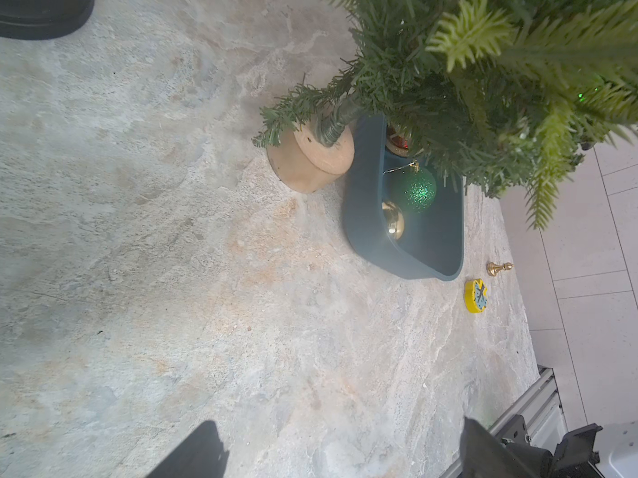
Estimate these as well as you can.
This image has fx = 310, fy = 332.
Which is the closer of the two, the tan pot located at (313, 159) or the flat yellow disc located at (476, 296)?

tan pot

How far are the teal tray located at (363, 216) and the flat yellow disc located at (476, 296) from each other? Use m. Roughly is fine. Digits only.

0.28

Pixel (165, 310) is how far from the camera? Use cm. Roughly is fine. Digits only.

23

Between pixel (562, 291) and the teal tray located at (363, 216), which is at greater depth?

pixel (562, 291)

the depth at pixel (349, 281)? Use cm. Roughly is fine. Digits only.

34

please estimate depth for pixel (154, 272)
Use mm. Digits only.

230

